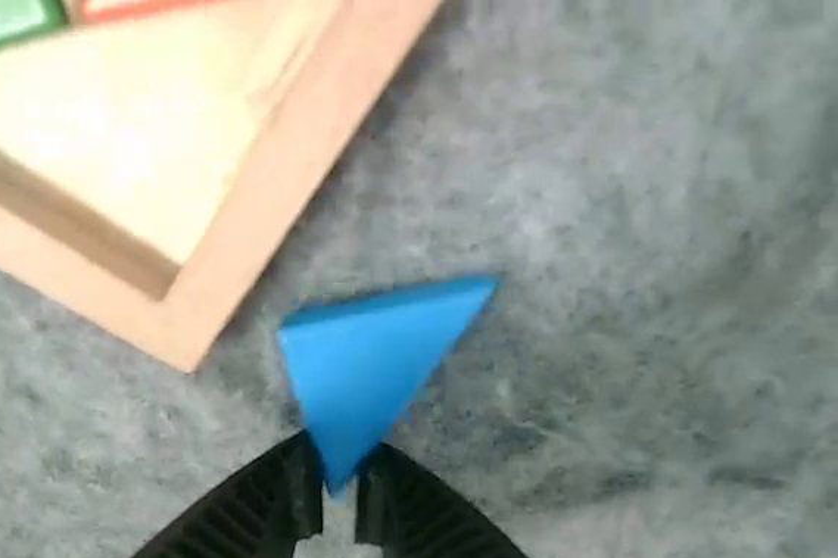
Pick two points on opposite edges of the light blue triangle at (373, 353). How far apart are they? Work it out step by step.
Actual size ≈ 2.3 cm
Edges: (307, 303), (417, 387)
Size in pixels = √((417 - 307)² + (387 - 303)²) = 138 px
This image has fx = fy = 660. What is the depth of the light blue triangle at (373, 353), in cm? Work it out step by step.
Distance = focal length · actual size / size in pixels = 660 · 2.3 / 138 = 11.0 cm
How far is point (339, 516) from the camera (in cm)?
13.1
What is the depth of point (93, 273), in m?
0.099
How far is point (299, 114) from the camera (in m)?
0.086
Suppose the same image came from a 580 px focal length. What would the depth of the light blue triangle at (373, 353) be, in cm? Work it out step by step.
Distance = focal length · actual size / size in pixels = 580 · 2.3 / 138 = 9.7 cm
